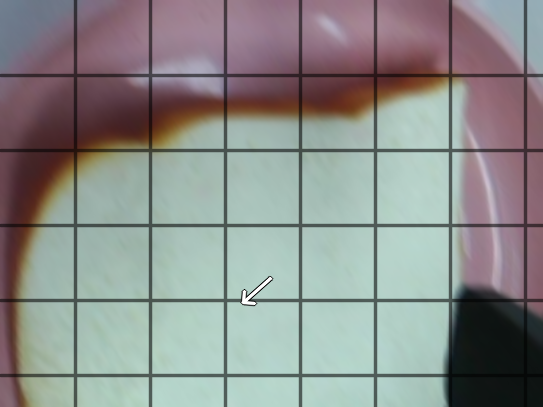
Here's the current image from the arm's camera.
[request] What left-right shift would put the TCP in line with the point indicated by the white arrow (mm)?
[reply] right 13 mm
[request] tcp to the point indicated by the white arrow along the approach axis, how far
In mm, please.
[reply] ~57 mm
